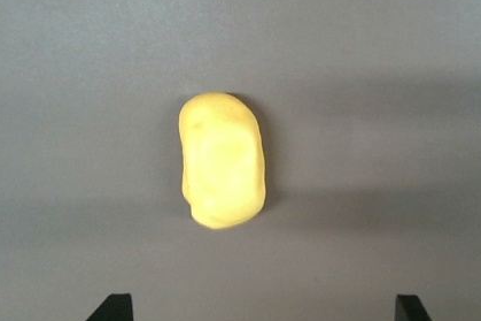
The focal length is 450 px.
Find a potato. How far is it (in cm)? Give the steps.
Location: (223, 160)
Opposite edges: (219, 93), (226, 228)
Span in pixels = √((226 − 219)² + (228 − 93)²) = 135 px
True span ≈ 8.6 cm
Depth = focal length × true span ÷ span in pixels = 450 × 8.6 ÷ 135 = 28.7 cm
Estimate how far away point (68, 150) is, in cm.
31.6
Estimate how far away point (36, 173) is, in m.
0.320
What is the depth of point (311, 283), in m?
0.335
